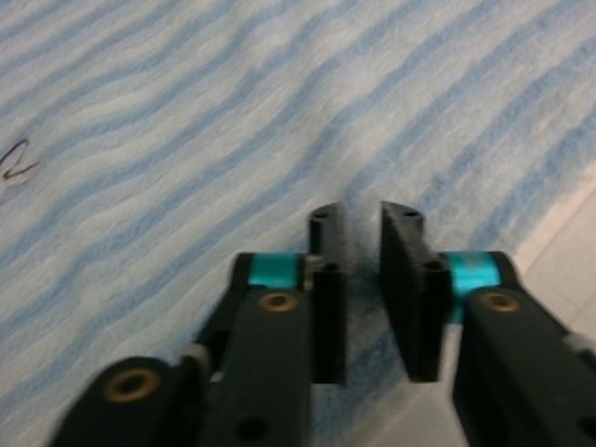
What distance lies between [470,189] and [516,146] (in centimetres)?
2.2

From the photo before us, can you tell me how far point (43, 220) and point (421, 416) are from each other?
124mm

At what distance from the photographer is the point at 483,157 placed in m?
0.121

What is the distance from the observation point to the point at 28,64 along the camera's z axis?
16.0cm

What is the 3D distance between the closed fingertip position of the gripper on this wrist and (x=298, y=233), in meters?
0.015

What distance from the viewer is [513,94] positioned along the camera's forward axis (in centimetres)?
12.9

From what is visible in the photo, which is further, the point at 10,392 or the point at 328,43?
the point at 328,43

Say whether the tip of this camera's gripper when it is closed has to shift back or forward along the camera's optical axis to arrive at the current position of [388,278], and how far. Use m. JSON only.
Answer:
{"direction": "back", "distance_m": 0.022}

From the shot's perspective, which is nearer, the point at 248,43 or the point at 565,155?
the point at 565,155

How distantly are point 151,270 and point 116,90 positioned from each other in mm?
73

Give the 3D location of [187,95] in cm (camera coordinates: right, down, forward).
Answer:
(-3.9, -4.5, 14.4)

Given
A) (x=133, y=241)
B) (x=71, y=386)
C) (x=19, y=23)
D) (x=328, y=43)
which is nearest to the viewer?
(x=71, y=386)

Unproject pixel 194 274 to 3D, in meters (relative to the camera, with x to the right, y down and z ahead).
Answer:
(-0.029, 0.015, 0.118)

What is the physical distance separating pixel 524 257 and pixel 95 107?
0.487ft

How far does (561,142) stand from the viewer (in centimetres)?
12.0

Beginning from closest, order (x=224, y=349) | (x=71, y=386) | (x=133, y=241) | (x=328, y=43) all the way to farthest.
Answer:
1. (x=224, y=349)
2. (x=71, y=386)
3. (x=133, y=241)
4. (x=328, y=43)

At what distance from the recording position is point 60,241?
127 mm

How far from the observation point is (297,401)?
0.049 metres

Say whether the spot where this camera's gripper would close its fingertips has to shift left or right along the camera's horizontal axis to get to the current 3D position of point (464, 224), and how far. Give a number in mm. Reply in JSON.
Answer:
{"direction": "right", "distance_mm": 33}

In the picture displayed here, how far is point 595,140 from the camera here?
0.391 ft

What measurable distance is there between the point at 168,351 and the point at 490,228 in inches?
3.58

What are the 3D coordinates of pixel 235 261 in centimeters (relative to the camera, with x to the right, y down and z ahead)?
(-1.3, 0.8, 8.5)

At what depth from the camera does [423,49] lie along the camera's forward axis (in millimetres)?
139

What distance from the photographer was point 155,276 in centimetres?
11.9

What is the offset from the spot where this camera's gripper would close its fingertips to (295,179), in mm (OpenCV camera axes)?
(-16, -20, 14)

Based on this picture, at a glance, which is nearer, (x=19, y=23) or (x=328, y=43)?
(x=328, y=43)

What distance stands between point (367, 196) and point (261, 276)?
0.148 feet
